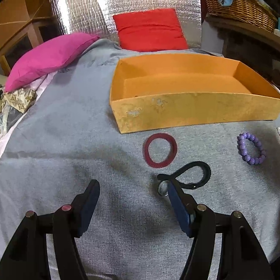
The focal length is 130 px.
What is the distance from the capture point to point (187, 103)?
16.6 cm

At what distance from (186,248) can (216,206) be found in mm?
58

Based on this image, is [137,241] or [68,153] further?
[68,153]

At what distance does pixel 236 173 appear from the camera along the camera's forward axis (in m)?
0.14

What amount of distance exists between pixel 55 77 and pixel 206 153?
0.56m

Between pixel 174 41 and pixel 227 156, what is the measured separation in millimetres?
735

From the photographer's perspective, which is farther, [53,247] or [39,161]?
[39,161]

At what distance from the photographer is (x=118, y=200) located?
14.1 centimetres

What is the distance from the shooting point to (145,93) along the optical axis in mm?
269

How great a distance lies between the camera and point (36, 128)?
25.4cm

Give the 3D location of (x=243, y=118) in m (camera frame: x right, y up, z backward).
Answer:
(0.190, 0.042, -0.186)

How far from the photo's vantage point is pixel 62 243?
4.1 cm

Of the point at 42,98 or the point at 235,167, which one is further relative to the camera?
the point at 42,98

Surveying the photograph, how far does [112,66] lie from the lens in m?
0.42

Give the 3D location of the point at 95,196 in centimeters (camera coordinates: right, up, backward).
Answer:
(-3.7, -4.7, -9.7)

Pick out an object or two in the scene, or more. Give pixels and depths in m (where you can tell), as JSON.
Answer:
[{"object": "small metal ring", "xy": [163, 188]}, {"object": "dark red ring", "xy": [160, 150]}, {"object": "pink cushion", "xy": [46, 58], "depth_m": 0.286}, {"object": "black band", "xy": [195, 172]}]

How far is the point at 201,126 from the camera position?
0.20 m

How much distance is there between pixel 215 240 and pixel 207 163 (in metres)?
0.10
